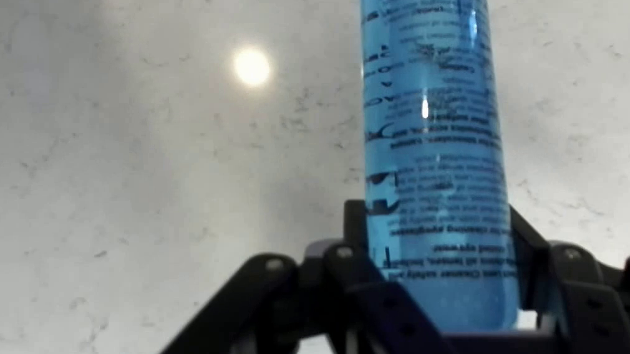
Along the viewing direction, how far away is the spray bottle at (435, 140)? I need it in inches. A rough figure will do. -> Approximately 5 inches.
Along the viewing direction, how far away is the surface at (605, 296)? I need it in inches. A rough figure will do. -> Approximately 4 inches.
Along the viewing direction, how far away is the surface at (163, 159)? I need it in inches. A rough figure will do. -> Approximately 9 inches.
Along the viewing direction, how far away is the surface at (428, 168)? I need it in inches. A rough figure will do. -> Approximately 5 inches.
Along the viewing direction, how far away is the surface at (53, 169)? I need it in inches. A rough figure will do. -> Approximately 9 inches.
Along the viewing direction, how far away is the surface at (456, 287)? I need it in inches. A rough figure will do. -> Approximately 5 inches.
